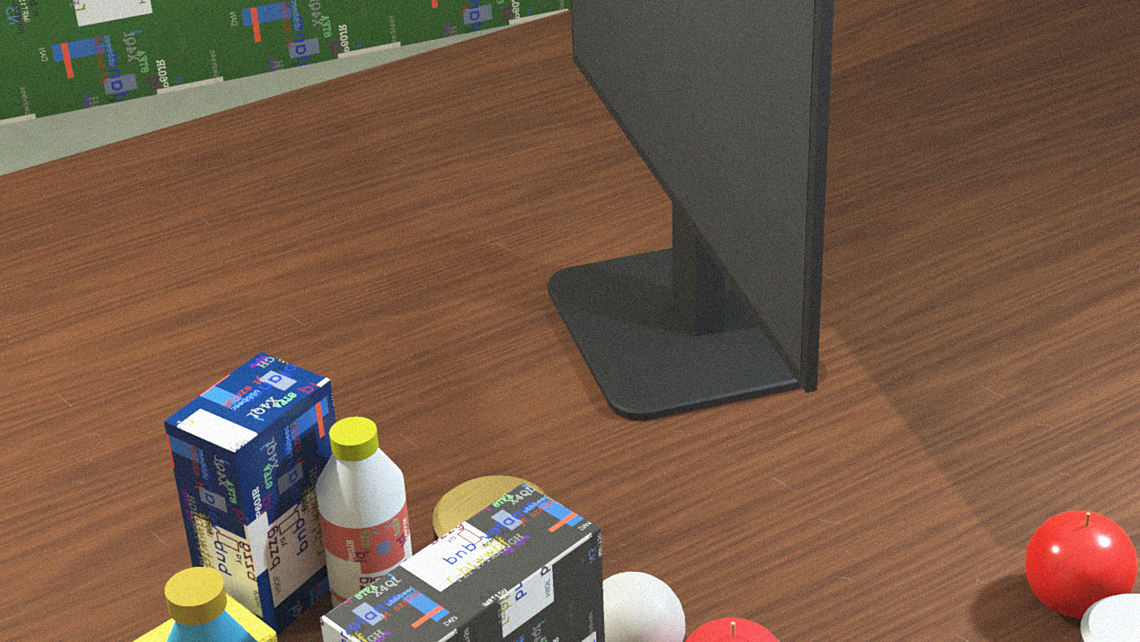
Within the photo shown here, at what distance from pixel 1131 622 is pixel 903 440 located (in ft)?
1.180

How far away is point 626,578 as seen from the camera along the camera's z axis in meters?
1.166

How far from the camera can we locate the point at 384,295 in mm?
1575

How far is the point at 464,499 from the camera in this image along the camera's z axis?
1287 millimetres

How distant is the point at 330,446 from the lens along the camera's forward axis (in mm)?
1218

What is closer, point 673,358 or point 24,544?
point 24,544

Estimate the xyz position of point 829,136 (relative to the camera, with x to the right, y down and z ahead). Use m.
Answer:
(0.249, -0.177, 1.781)

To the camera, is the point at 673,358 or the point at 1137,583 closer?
the point at 1137,583

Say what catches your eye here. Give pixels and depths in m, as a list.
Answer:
- box (257, 484): 1.165 m

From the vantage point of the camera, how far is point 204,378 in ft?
4.864

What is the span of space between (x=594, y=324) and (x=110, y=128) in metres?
2.040

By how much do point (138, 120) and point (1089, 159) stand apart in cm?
206.9

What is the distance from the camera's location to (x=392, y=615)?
94.1 centimetres

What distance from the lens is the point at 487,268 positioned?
1.605 metres

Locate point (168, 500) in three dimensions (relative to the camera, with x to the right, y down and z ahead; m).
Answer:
(-0.292, 0.131, 1.355)

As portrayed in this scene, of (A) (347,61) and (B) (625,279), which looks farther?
(A) (347,61)

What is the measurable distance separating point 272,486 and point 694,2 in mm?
444

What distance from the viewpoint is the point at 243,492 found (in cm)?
115.5
